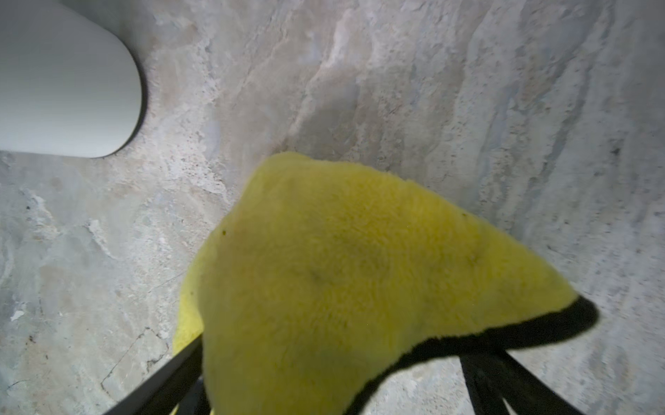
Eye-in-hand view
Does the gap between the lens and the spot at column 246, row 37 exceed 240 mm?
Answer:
No
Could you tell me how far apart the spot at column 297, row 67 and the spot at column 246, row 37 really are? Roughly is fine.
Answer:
Roughly 30 mm
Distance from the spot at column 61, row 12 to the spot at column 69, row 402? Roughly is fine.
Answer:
Roughly 210 mm
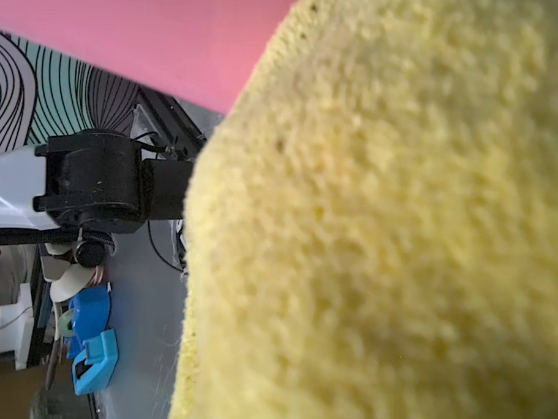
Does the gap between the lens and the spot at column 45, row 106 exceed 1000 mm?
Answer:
No
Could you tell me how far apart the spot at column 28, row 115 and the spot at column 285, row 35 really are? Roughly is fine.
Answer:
Roughly 743 mm
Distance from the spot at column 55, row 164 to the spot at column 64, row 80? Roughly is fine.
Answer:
Roughly 342 mm
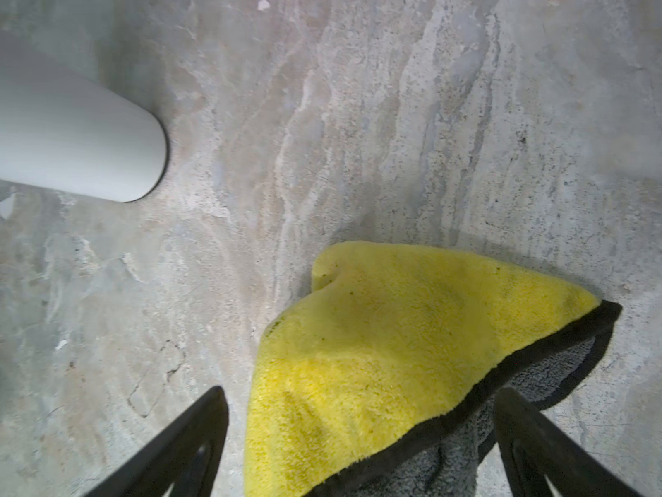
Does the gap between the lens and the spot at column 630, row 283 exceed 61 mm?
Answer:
Yes
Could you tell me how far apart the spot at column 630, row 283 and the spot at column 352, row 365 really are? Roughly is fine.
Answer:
Roughly 162 mm
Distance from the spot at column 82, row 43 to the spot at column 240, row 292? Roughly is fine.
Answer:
Roughly 219 mm
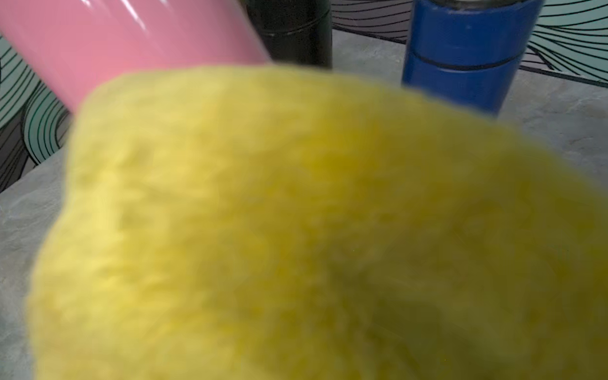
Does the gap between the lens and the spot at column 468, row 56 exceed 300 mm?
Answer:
No
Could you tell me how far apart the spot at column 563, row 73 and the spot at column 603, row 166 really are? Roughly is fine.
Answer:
Roughly 185 mm
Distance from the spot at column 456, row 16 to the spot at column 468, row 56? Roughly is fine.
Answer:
Roughly 21 mm
